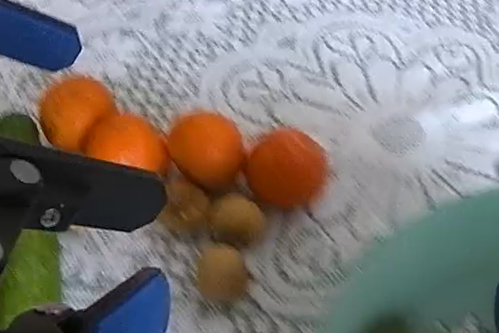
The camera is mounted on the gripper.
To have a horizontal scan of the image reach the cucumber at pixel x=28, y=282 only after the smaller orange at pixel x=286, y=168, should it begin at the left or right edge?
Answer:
right
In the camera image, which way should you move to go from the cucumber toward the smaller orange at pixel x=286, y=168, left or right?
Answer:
right
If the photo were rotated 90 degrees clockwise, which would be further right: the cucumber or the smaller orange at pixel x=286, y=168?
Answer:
the smaller orange
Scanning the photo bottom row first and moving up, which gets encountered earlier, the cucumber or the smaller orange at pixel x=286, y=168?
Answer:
the cucumber
